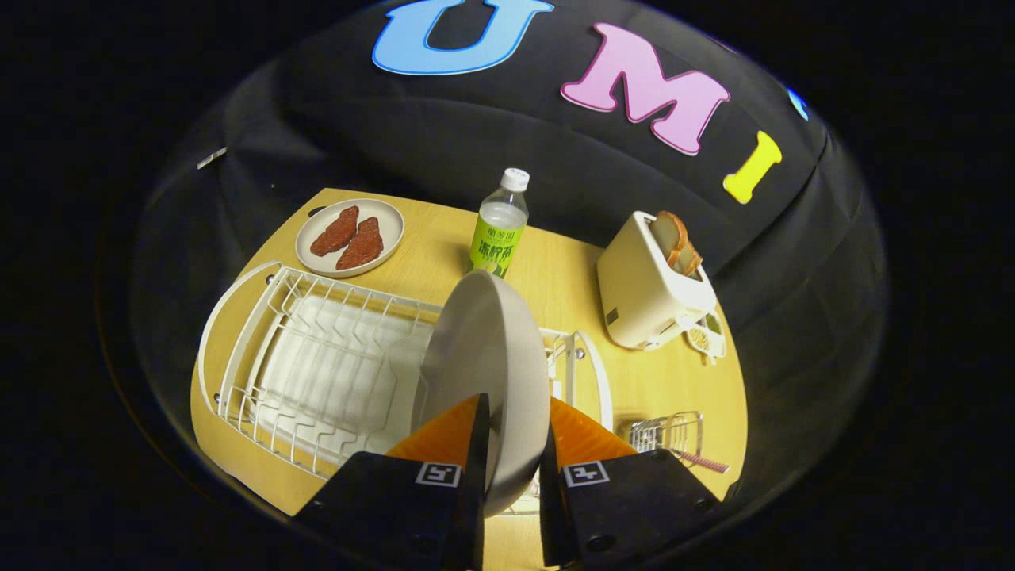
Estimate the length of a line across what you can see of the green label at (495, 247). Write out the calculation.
Actual size ≈ 5.7 cm
Edge pixels: (472, 242), (514, 252)
Size in the image = √((514 - 472)² + (252 - 242)²) = 43 px
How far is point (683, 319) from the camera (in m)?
0.314
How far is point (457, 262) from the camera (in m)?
0.427
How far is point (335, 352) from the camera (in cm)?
26.6
